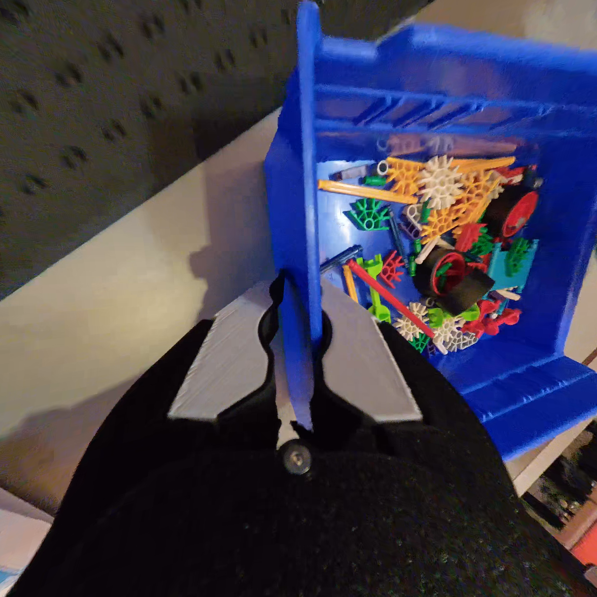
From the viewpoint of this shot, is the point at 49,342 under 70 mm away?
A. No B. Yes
A.
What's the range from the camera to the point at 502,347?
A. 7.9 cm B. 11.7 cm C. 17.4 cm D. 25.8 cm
D.
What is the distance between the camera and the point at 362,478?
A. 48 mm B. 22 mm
A.
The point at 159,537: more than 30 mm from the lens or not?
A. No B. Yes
B.
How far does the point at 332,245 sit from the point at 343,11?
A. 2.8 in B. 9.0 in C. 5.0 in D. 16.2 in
C.
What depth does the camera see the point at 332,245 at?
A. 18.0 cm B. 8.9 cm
A.
